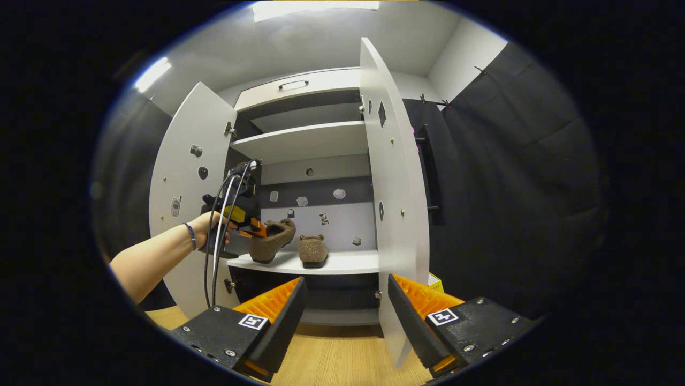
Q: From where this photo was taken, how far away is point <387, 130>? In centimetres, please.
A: about 23.4 cm
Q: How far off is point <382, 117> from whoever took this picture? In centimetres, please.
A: about 25.0 cm
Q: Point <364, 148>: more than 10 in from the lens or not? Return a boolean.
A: true
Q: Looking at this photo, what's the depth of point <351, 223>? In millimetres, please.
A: about 754 mm
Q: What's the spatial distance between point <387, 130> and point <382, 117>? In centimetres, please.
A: about 3.9 cm
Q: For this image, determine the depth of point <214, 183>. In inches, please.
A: about 17.1 in
